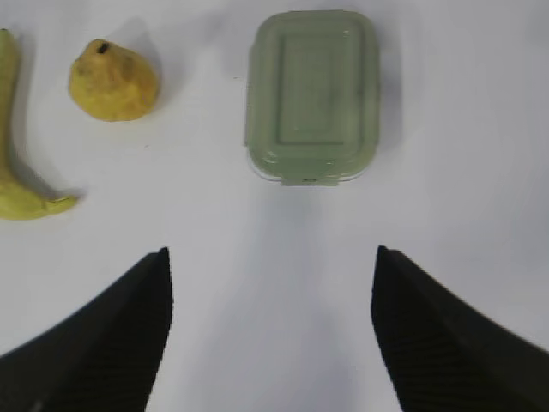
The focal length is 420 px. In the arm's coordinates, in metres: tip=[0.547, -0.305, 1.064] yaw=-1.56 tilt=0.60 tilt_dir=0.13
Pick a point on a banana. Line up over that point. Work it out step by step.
Banana: pixel (12, 200)
Spot straight below the gripper: (290, 267)
Error right in the picture ≈ -0.236 m
Error up in the picture ≈ 0.059 m
Picture right, in the arm's axes = (cos(yaw), sin(yaw)) = (cos(-1.56), sin(-1.56)) = (0.011, -1.000)
Picture up, in the arm's axes = (-sin(yaw), cos(yaw)) = (1.000, 0.011)
Move = error right × picture right + error up × picture up = -0.236 × (0.011, -1.000) + 0.059 × (1.000, 0.011) = (0.056, 0.237) m
New position = tip + move = (0.547, -0.305) + (0.056, 0.237) = (0.603, -0.068) m
Length of the move = √(0.056² + 0.237²) = 0.244 m
Lined up already (within 0.02 m)? 0.244 ≥ 0.02, so no
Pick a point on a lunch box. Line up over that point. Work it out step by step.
Lunch box: pixel (310, 95)
Spot straight below the gripper: (290, 267)
Error right in the picture ≈ 0.020 m
Error up in the picture ≈ 0.134 m
Picture right, in the arm's axes = (cos(yaw), sin(yaw)) = (cos(-1.56), sin(-1.56)) = (0.011, -1.000)
Picture up, in the arm's axes = (-sin(yaw), cos(yaw)) = (1.000, 0.011)
Move = error right × picture right + error up × picture up = 0.020 × (0.011, -1.000) + 0.134 × (1.000, 0.011) = (0.134, -0.019) m
New position = tip + move = (0.547, -0.305) + (0.134, -0.019) = (0.681, -0.324) m
Length of the move = √(0.134² + (-0.019)²) = 0.135 m
Lined up already (within 0.02 m)? 0.135 ≥ 0.02, so no
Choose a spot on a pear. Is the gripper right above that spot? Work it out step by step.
Pear: pixel (114, 81)
Spot straight below the gripper: (290, 267)
Error right in the picture ≈ -0.139 m
Error up in the picture ≈ 0.151 m
Picture right, in the arm's axes = (cos(yaw), sin(yaw)) = (cos(-1.56), sin(-1.56)) = (0.011, -1.000)
Picture up, in the arm's axes = (-sin(yaw), cos(yaw)) = (1.000, 0.011)
Move = error right × picture right + error up × picture up = -0.139 × (0.011, -1.000) + 0.151 × (1.000, 0.011) = (0.149, 0.141) m
New position = tip + move = (0.547, -0.305) + (0.149, 0.141) = (0.696, -0.164) m
Length of the move = √(0.149² + 0.141²) = 0.205 m
Lined up (within 0.02 m)? 0.205 ≥ 0.02, so no
